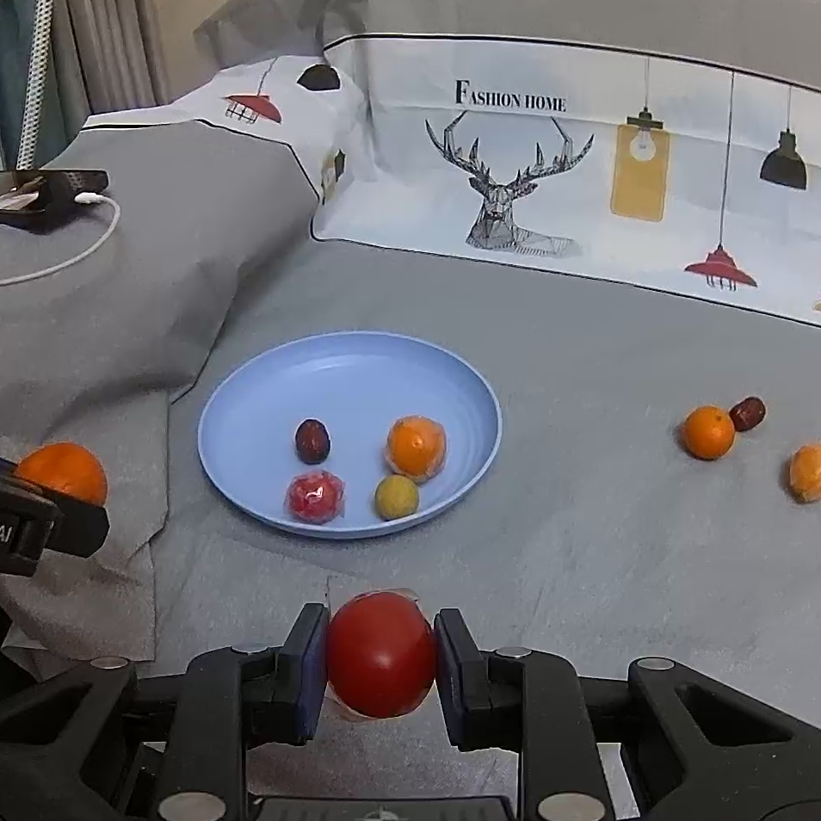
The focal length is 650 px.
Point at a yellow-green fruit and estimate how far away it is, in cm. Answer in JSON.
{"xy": [396, 495], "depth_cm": 36.8}
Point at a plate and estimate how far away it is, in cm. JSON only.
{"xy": [353, 382], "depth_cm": 46.4}
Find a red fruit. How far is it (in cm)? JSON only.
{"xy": [314, 495], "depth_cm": 36.2}
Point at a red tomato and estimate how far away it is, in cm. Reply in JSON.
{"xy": [381, 654], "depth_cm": 12.3}
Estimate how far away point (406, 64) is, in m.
0.636
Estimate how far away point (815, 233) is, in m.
0.554
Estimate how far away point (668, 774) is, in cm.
6.7
